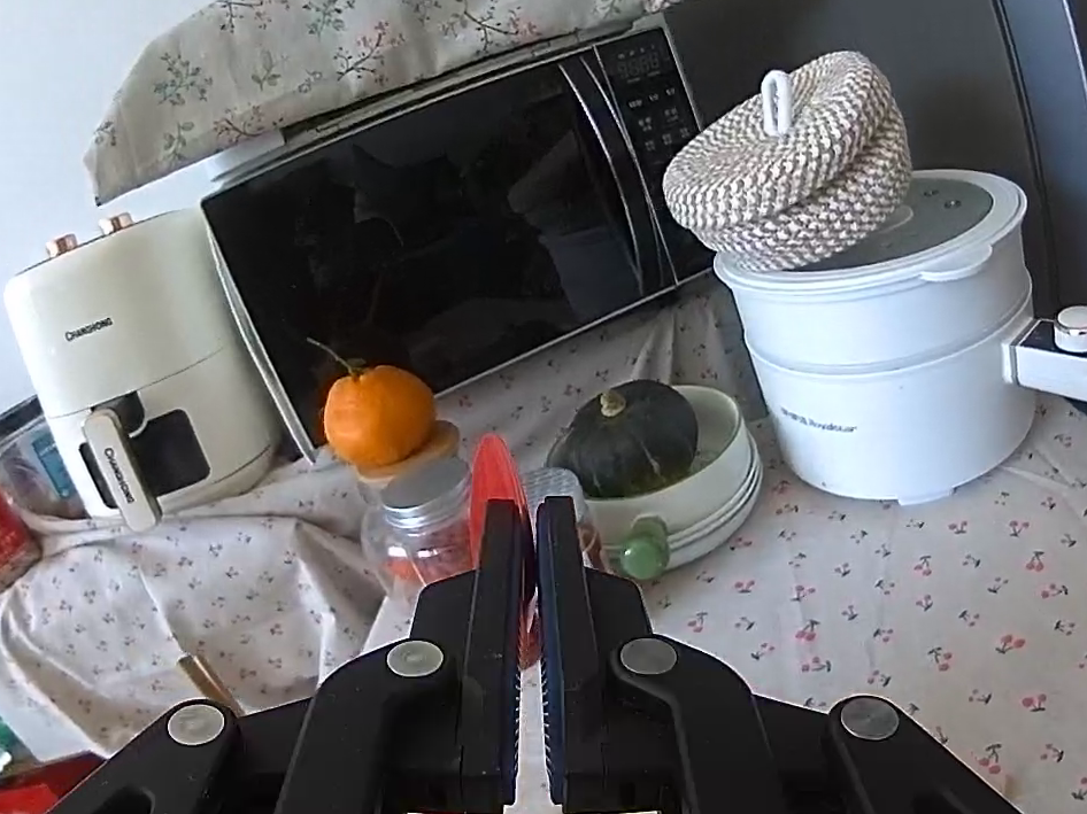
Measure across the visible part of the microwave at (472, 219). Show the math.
Physical span ≈ 25.6 cm
Endpoints: (411, 88), (534, 351)
Span in pixels = √((534 − 411)² + (351 − 88)²) = 290 px
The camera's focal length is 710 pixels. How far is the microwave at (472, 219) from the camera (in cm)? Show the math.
Distance = focal length × physical span / span in pixels = 710 × 25.6 / 290 = 62.7 cm
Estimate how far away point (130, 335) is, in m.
0.581
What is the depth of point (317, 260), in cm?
56.3
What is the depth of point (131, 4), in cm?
73.8
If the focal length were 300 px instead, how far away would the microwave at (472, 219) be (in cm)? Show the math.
Distance = focal length × physical span / span in pixels = 300 × 25.6 / 290 = 26.5 cm
